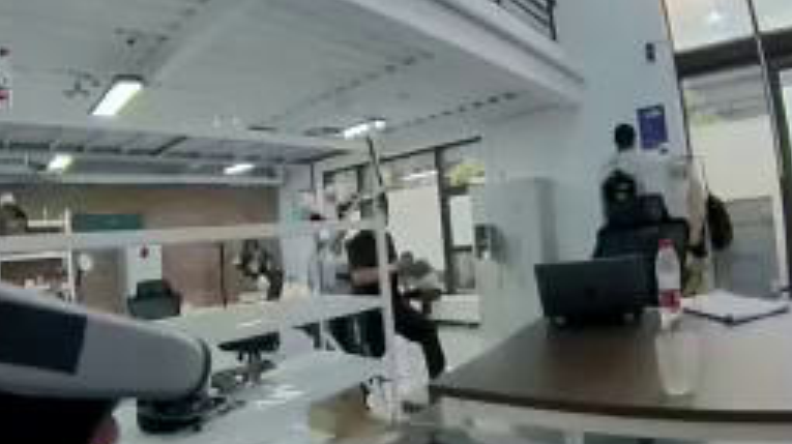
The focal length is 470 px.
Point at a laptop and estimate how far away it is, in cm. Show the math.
Pixel: (604, 290)
Edges: (538, 290), (647, 290)
Span in the image = 647 − 538 = 109 px
Physical span ≈ 31.1 cm
Depth = focal length × physical span / span in the image = 470 × 31.1 / 109 = 134.1 cm
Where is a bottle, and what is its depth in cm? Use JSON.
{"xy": [666, 253], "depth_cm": 126.1}
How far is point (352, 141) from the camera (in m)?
2.501
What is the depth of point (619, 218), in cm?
239.6
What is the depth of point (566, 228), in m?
5.125
